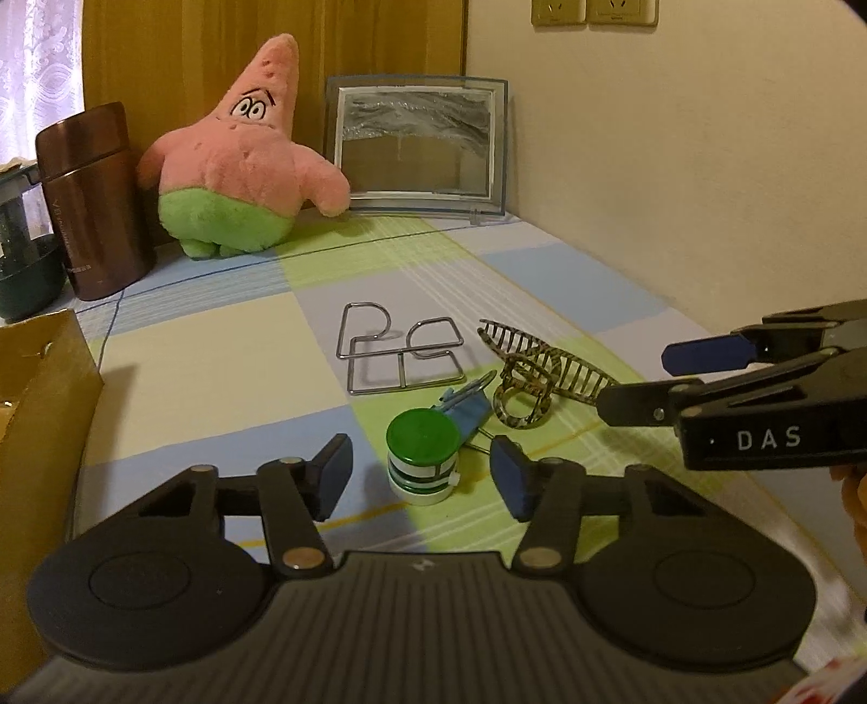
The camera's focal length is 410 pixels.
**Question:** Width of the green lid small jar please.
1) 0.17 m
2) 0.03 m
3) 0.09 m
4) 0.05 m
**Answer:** 2

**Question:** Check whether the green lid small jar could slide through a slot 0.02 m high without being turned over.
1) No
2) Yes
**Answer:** 1

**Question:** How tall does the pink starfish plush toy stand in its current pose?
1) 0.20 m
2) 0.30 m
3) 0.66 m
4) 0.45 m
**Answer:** 1

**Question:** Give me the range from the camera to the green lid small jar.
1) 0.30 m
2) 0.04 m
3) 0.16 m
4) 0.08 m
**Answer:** 3

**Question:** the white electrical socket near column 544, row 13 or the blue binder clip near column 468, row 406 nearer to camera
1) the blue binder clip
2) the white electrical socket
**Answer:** 1

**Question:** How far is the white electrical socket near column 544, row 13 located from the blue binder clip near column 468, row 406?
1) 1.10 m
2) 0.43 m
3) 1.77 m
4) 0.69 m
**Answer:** 2

